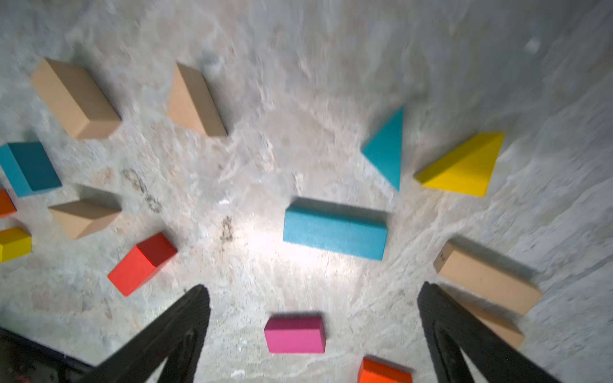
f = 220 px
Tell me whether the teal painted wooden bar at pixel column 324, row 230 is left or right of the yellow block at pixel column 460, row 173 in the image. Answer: Left
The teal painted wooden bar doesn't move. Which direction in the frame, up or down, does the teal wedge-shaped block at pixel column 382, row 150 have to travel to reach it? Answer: Down
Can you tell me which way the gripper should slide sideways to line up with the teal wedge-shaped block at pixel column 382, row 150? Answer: Right
